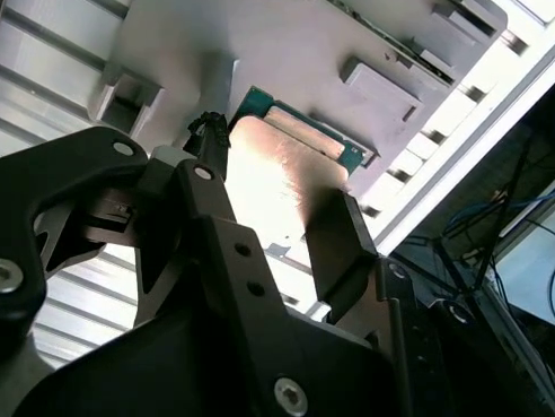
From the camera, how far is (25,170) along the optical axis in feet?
0.278

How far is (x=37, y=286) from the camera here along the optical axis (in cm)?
6.6

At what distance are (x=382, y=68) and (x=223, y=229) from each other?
255mm

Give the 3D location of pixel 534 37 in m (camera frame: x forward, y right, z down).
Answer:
(0.315, 0.174, -0.116)

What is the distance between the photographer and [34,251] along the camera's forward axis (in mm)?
71

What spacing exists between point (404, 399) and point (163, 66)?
27.5 centimetres

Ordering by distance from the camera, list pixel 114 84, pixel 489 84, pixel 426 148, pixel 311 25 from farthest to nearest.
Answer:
pixel 426 148
pixel 489 84
pixel 311 25
pixel 114 84

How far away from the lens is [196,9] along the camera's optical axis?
0.924 feet

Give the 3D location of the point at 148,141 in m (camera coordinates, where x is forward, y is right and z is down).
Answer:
(0.329, -0.097, -0.050)

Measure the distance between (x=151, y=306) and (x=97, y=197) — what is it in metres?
0.028

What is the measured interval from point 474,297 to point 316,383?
1.165 meters

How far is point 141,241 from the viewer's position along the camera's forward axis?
11.2 cm

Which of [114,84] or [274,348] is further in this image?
[114,84]

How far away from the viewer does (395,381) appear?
0.084 m

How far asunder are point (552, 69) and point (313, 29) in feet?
0.574

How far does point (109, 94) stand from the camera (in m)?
0.269

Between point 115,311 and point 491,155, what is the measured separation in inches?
47.85

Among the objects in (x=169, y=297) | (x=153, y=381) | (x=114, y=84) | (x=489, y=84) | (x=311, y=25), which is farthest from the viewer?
(x=489, y=84)

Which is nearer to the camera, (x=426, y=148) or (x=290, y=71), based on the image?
(x=290, y=71)

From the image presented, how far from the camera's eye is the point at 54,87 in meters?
0.307

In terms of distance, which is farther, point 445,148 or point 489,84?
point 445,148

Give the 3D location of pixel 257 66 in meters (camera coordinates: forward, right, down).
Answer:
(0.304, -0.014, -0.097)

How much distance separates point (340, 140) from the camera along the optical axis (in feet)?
0.492
